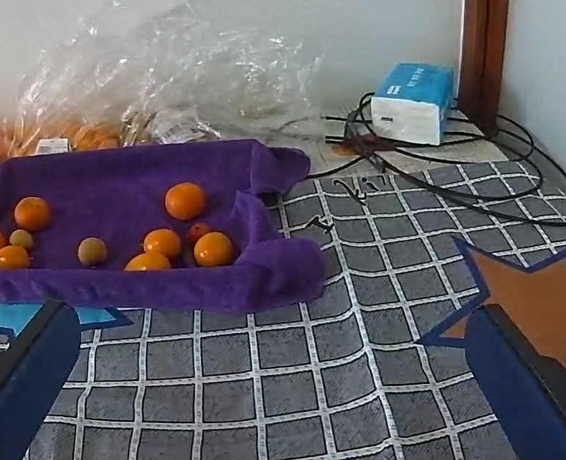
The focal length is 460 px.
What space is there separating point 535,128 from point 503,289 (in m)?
0.345

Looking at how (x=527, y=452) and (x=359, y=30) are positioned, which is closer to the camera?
(x=527, y=452)

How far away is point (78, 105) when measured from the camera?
562 mm

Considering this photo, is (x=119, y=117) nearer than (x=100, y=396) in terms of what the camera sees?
No

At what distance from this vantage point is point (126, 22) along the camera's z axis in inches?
21.84

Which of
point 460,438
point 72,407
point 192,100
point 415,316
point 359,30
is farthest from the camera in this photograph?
point 359,30

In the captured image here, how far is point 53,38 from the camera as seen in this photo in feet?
1.803

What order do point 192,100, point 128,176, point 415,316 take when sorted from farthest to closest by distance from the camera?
point 192,100
point 128,176
point 415,316

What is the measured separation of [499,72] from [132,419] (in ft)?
2.204

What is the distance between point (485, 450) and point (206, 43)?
0.536 metres

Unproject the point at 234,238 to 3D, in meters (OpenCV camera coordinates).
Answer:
(-0.045, 0.008, 0.423)

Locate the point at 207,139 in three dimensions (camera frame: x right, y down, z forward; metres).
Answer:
(-0.092, -0.109, 0.540)

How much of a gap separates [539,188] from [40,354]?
1.721ft

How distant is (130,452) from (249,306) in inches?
5.84

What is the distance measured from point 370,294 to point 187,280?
14.7 cm

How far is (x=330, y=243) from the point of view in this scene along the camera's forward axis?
0.409 metres

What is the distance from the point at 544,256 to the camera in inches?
15.07

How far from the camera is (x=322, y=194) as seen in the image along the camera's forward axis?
467 mm

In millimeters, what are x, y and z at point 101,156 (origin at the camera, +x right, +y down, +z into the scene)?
(-217, -83, 507)

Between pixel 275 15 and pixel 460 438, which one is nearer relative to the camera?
pixel 460 438

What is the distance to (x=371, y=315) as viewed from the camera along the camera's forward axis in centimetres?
34.3

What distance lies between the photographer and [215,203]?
47.1cm

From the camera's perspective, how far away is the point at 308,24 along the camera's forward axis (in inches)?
23.63
